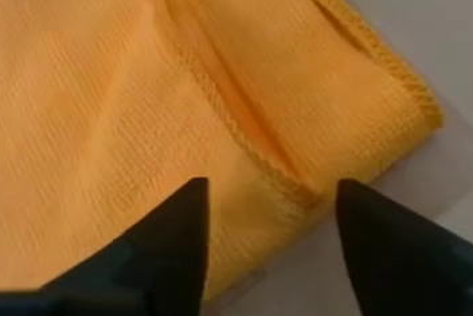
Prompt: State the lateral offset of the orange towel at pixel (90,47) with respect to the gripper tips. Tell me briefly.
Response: 0.060 m to the left, more or less.

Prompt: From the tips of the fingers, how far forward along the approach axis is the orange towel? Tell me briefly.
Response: 0.047 m ahead.

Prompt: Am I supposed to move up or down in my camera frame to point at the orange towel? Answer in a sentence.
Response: Nudge it up.

